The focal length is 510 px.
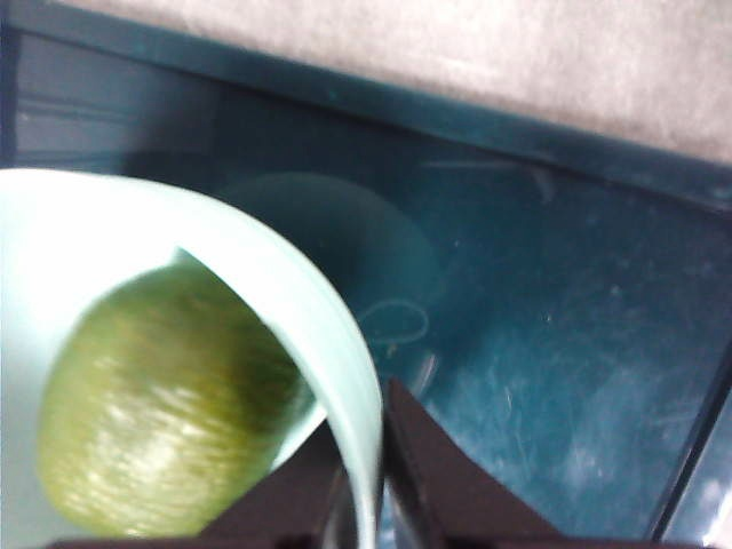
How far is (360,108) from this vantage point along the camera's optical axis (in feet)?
0.457

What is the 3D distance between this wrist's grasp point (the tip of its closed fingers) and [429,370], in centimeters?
3.1

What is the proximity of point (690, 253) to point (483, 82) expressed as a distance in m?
0.068

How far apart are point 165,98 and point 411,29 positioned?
0.073m

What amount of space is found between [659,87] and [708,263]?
4.6 centimetres

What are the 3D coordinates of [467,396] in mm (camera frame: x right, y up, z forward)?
(27, -36, 149)

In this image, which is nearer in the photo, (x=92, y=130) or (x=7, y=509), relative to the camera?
(x=7, y=509)

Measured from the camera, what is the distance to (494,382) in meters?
0.147

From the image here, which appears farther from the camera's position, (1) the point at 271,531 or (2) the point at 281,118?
(2) the point at 281,118

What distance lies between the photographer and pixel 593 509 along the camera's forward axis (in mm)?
147

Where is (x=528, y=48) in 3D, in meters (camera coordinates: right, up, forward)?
(0.040, 0.058, 0.133)

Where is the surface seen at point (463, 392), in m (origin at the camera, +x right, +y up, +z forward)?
(0.026, -0.035, 0.149)

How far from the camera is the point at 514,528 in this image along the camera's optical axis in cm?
6.7

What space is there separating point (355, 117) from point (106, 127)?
7.7 centimetres

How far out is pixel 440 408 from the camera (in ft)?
0.496

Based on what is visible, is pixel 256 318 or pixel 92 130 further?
pixel 92 130

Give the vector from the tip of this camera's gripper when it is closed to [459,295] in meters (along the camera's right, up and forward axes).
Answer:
(0.023, 0.023, 0.021)

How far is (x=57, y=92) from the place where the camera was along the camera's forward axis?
0.516 feet

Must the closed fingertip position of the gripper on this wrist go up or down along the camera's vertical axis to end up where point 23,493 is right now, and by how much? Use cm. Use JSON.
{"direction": "down", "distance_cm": 2.6}

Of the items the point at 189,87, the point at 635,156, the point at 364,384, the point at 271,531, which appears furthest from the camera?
the point at 189,87

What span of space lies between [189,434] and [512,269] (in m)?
0.090

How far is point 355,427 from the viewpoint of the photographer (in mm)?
90

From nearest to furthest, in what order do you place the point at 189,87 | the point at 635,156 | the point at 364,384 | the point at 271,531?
the point at 271,531 → the point at 364,384 → the point at 635,156 → the point at 189,87

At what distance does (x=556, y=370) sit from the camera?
0.142m

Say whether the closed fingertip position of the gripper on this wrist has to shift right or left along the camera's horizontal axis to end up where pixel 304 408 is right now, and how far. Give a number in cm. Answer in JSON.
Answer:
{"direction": "left", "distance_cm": 1.9}

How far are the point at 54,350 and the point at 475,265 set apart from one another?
0.382 feet

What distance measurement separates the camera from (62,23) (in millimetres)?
151
